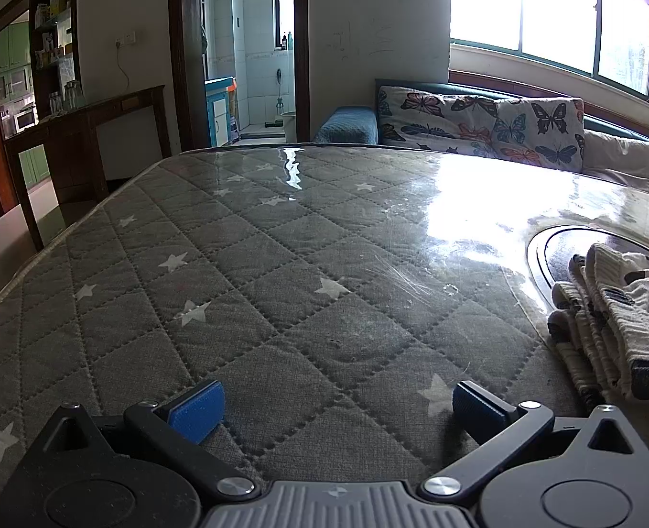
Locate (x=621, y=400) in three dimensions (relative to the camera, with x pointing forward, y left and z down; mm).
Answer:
(110, -134, 58)

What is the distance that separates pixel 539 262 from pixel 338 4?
1893 millimetres

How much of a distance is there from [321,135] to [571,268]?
1.10 meters

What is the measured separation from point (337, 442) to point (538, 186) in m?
0.42

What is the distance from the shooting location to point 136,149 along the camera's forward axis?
2.07 metres

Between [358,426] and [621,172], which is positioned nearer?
[358,426]

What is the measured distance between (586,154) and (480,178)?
65.24 inches

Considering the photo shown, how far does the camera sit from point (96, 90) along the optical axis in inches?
73.56

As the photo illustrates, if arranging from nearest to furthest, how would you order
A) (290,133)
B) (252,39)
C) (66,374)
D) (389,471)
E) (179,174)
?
(389,471) → (66,374) → (179,174) → (290,133) → (252,39)

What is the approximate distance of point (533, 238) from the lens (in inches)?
10.84

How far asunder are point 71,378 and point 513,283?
279 millimetres

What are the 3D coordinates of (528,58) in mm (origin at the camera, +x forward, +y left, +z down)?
(1928, -1417, -1517)

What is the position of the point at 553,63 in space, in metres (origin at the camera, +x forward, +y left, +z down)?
(1.954, -1.679, -1.567)

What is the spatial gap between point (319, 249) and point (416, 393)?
0.14 meters

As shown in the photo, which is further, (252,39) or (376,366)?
(252,39)

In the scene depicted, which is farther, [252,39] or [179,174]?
[252,39]

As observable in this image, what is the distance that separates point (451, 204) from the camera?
32.8 centimetres

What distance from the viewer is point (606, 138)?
1.39 meters

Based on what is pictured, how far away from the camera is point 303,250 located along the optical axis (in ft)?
0.84

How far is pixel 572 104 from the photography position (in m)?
1.40

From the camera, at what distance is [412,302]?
203 mm

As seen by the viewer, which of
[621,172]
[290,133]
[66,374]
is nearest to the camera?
[66,374]

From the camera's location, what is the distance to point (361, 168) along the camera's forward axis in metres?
0.42
